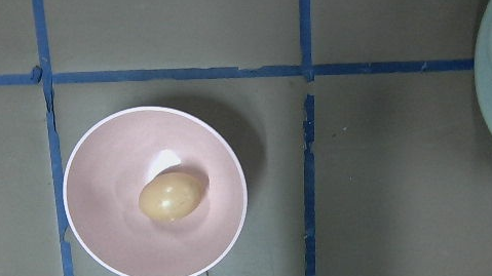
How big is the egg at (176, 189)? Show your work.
True span ≈ 5.2 cm
Edges: (150, 217), (191, 175)
Apparent span = √((191 − 150)² + (217 − 175)²) = 59 px
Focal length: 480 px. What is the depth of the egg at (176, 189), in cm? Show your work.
Depth = focal length × true span / apparent span = 480 × 5.2 / 59 = 42.3 cm
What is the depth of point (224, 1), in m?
0.42
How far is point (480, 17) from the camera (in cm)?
41.9
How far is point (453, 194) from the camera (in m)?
0.45
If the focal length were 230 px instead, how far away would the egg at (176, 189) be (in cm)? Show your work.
Depth = focal length × true span / apparent span = 230 × 5.2 / 59 = 20.3 cm
